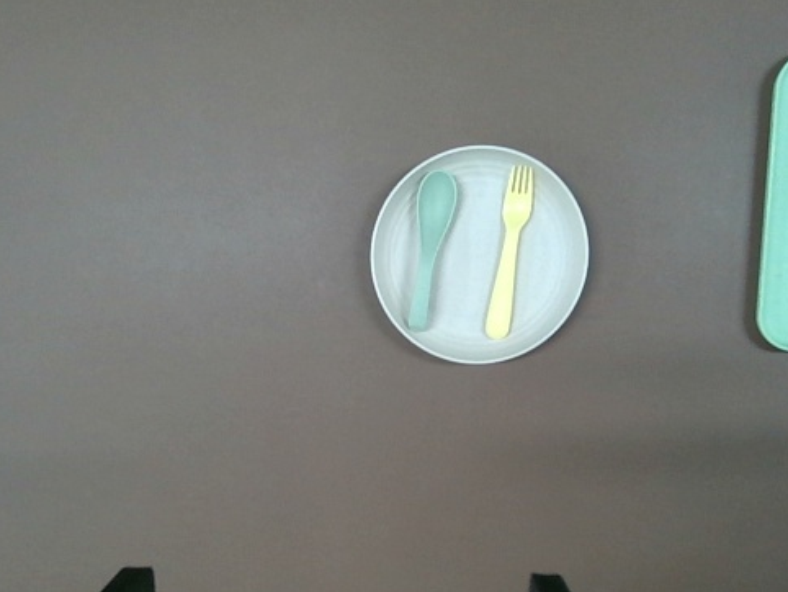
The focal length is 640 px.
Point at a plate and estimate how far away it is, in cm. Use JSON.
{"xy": [553, 244], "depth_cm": 59.4}
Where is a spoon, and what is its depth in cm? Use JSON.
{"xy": [437, 192], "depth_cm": 58.9}
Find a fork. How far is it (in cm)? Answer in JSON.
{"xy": [517, 206], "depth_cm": 58.8}
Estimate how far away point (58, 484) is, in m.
0.678
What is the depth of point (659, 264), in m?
0.589
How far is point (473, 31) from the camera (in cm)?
57.8
